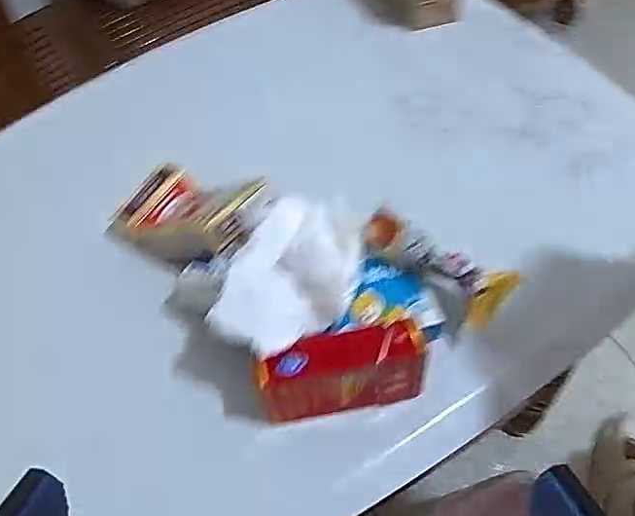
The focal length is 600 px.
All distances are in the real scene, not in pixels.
the point at column 35, row 34 ↔ the point at column 80, row 480 distance: 107.9 cm
the point at column 188, row 67 vs the point at column 35, row 34 farther: The point at column 35, row 34
estimated depth of the point at column 530, row 451: 82.4 cm
sensor-to-point at column 108, row 78 distance: 56.4 cm
range the point at column 530, row 451 to the point at column 188, row 67: 70.4 cm
camera range to the point at column 562, row 238: 40.5 cm
depth at the point at column 339, row 304: 34.1 cm
